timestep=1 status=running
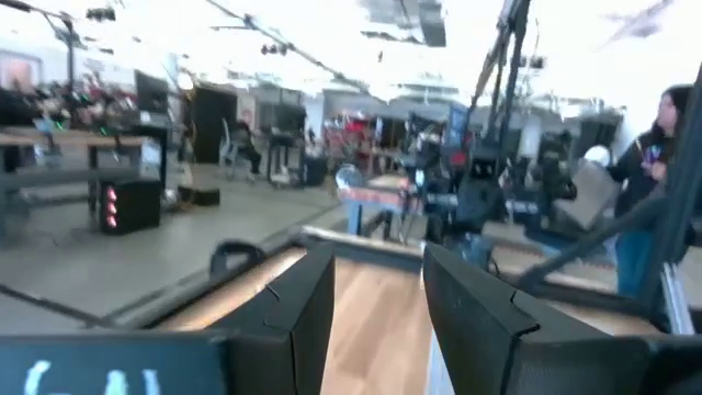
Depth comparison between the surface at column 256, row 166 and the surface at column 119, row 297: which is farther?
The surface at column 256, row 166
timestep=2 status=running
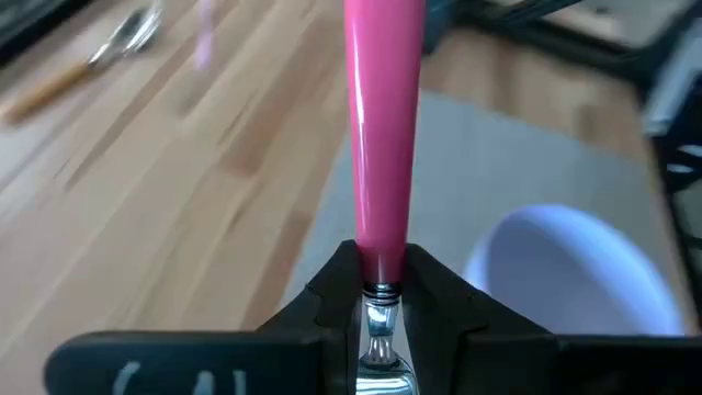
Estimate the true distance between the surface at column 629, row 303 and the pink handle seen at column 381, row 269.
0.28 m
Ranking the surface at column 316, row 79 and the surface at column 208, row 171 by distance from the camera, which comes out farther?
The surface at column 316, row 79
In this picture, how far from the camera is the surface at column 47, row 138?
0.32 m
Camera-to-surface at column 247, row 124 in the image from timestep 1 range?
5.26 m
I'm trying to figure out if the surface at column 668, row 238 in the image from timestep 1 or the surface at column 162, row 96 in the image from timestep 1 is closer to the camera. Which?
The surface at column 668, row 238 in the image from timestep 1
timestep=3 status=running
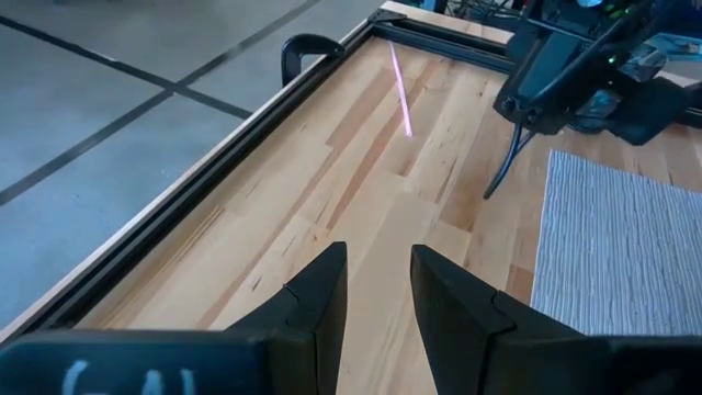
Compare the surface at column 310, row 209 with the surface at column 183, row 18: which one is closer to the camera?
The surface at column 310, row 209
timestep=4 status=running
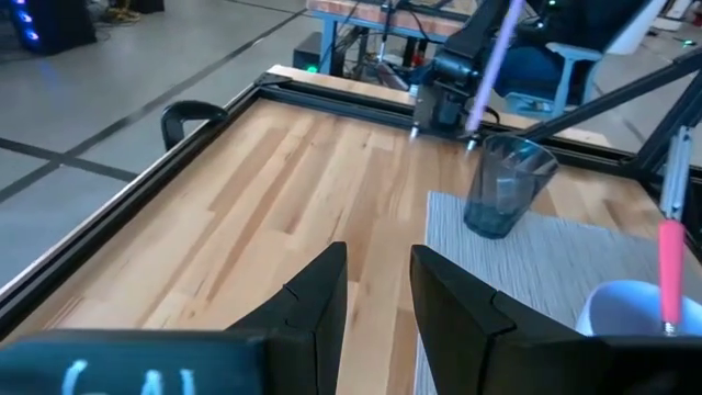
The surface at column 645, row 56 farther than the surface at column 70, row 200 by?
2.83 m
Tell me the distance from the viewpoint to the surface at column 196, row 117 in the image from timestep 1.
4.97 m
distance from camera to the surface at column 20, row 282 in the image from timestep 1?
2.23 m
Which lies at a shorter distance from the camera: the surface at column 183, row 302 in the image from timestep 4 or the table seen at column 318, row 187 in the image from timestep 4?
The surface at column 183, row 302 in the image from timestep 4
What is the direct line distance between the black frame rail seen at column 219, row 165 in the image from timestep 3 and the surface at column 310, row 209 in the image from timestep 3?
0.11 m
